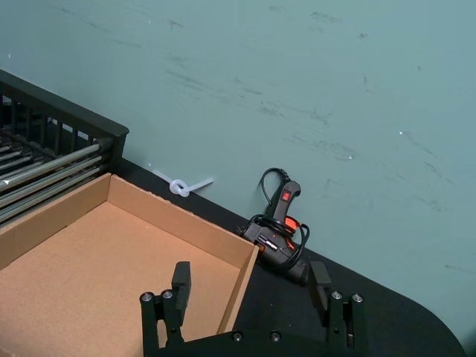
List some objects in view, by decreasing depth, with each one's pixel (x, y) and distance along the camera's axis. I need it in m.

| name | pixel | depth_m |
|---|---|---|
| white cable tie | [178, 187] | 0.436 |
| black dish rack | [51, 145] | 0.389 |
| cardboard box | [75, 271] | 0.268 |

